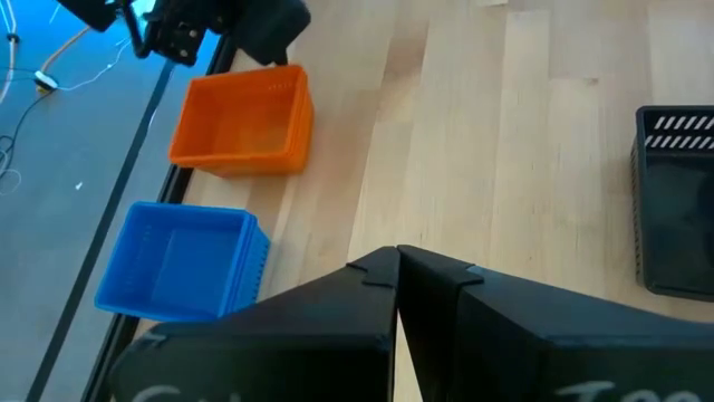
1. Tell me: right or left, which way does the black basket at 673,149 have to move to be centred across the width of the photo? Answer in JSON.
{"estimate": "left"}
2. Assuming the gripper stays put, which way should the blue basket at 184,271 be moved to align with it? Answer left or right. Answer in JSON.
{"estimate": "right"}
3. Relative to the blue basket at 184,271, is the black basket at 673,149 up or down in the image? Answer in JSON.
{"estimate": "up"}
